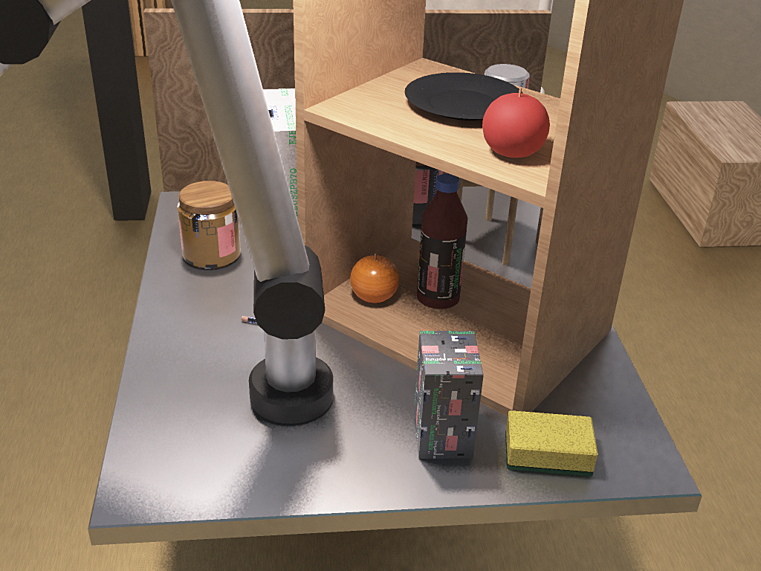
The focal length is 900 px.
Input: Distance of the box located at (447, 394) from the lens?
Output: 99 centimetres
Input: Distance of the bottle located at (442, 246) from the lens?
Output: 122 centimetres
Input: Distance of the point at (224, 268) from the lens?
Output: 137 centimetres
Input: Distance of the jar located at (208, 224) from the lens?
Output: 131 centimetres
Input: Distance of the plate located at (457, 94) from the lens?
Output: 115 centimetres
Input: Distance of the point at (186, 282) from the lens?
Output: 133 centimetres
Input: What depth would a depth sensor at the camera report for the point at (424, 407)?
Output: 100 centimetres
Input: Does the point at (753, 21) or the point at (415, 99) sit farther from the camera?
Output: the point at (753, 21)
